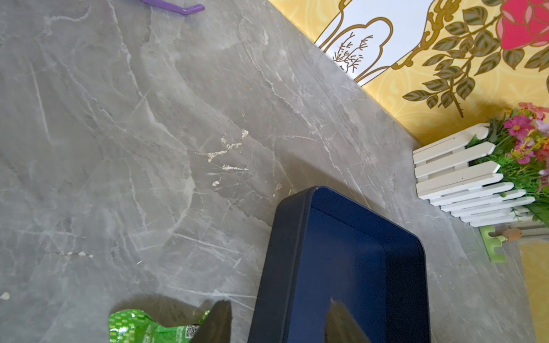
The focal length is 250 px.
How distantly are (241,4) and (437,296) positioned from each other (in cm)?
50.8

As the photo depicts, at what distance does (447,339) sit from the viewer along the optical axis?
0.368 m

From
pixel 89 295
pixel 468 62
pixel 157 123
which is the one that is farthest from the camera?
pixel 468 62

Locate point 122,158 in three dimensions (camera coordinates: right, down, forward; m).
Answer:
(-0.131, -0.011, 0.214)

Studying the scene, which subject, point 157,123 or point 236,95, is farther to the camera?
point 236,95

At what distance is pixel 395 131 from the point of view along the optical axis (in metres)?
0.467

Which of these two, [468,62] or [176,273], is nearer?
[176,273]

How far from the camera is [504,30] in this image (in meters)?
0.352

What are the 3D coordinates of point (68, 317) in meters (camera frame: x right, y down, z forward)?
(-0.141, 0.094, 0.167)

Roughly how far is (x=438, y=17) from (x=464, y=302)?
1.431 feet

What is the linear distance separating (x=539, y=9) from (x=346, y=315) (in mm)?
473

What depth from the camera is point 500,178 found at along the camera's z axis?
0.353 m

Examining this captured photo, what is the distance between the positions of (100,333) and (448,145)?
51.5 cm

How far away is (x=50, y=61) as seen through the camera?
207mm

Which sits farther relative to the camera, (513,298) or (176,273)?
(513,298)

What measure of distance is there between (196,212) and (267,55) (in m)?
0.229

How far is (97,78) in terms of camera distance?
222 mm

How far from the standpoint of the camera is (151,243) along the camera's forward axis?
20.5 centimetres

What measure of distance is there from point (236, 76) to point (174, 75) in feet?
0.246

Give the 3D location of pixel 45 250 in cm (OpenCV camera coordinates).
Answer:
(-16.0, 5.2, 17.1)

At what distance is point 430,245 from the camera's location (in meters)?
0.418

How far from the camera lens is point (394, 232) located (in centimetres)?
31.4

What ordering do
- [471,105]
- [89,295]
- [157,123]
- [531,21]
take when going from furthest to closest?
[471,105] > [531,21] > [157,123] > [89,295]
